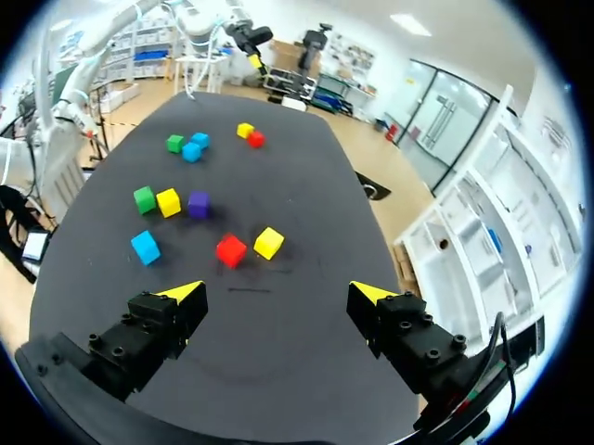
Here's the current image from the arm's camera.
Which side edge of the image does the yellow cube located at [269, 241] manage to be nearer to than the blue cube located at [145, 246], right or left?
right
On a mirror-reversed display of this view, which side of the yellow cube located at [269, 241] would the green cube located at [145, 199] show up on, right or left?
right
